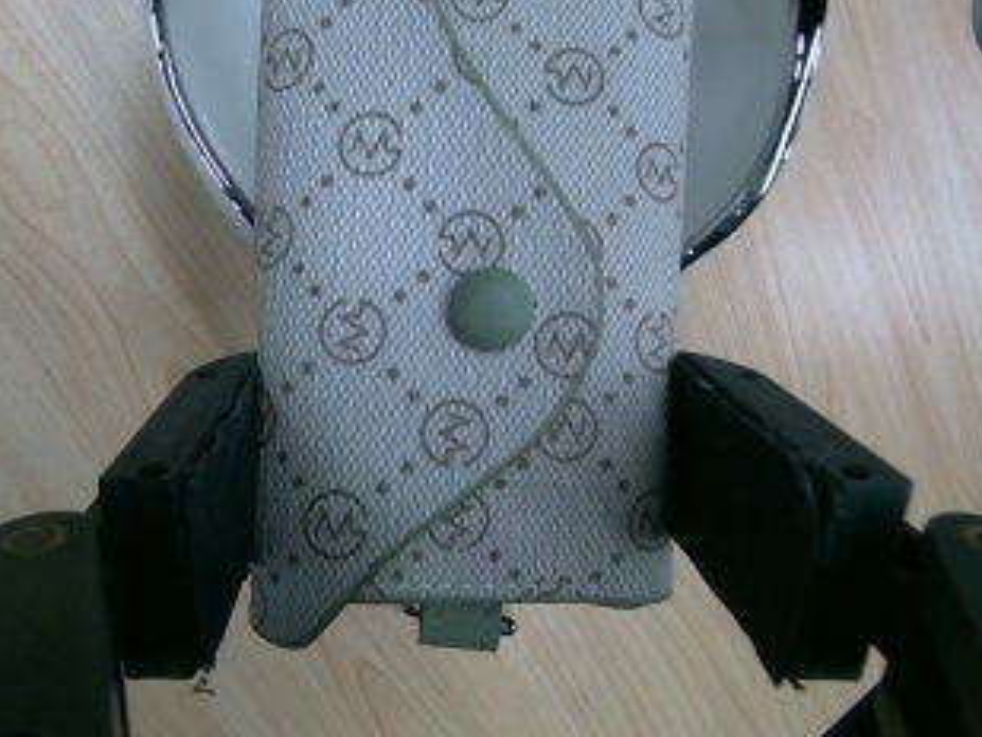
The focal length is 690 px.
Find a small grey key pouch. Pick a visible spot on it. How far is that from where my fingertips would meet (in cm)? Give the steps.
Where the fingertips would meet: pixel (463, 395), depth ≈ 11.2 cm
Small grey key pouch: pixel (468, 274), depth ≈ 8.7 cm
Ahead = object depth − fingertip depth = 8.7 − 11.2 = -2.5 cm
Right of the fingertips ≈ -0.1 cm
Down from the fingertips ≈ -1.7 cm
Total distance = √(ahead² + right² + down²) = √((-2.5)² + (-0.1)² + (-1.7)²) = 3.0 cm
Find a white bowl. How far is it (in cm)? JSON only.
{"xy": [754, 119], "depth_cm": 13.5}
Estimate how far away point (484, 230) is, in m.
0.087
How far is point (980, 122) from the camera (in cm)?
29.9
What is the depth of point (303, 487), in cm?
8.9
